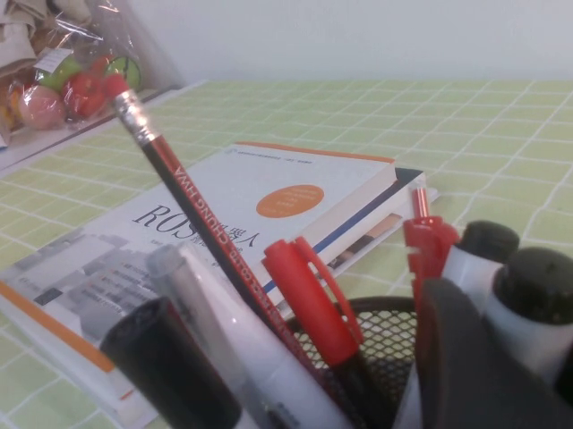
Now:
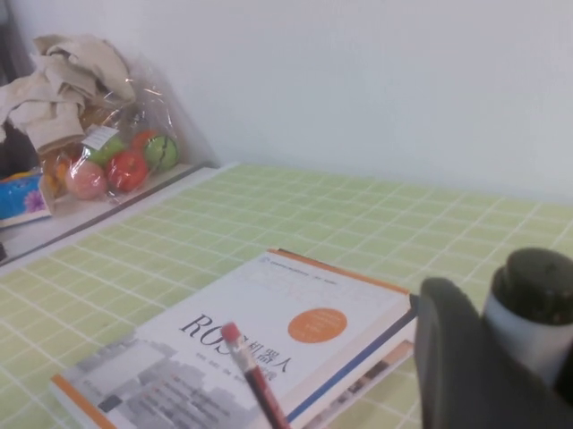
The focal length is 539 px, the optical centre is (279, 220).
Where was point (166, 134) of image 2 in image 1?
[127, 55]
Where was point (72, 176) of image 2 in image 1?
[26, 103]
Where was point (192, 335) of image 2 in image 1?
[146, 225]
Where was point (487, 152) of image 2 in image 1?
[476, 27]
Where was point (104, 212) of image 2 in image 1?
[62, 138]
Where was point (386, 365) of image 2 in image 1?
[371, 238]
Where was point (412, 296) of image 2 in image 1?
[398, 168]
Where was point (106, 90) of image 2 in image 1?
[58, 10]
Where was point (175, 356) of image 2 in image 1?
[126, 245]
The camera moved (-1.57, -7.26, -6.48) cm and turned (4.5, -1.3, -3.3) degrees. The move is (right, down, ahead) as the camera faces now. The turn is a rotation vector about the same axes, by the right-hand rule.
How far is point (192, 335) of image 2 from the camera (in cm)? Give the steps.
In image 1: (146, 225)
Lens distortion: small
Without the rotation = (146, 225) rotated by (-4.5, 1.3, 3.3) degrees = (157, 260)
Shift in y = 260 - 335 = -75 px
Pixels from centre = 260 - 220 = 40 px
Depth = (focal length * move down - pixels from centre * move ahead) / shift = (539 * (-7.26) - 40 * (-6.48)) / (-75) = (-3913.14 - (-259.2)) / (-75) = -3653.94 / (-75) = 48.7 cm
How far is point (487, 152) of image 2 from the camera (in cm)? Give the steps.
In image 1: (476, 27)
Lens distortion: small
Without the rotation = (476, 27) rotated by (-4.5, 1.3, 3.3) degrees = (495, 84)
Shift in y = 84 - 152 = -68 px
Pixels from centre = 84 - 220 = -136 px
Depth = (focal length * move down - pixels from centre * move ahead) / shift = (539 * (-7.26) - (-136) * (-6.48)) / (-68) = (-3913.14 - 881.28) / (-68) = -4794.42 / (-68) = 70.5 cm
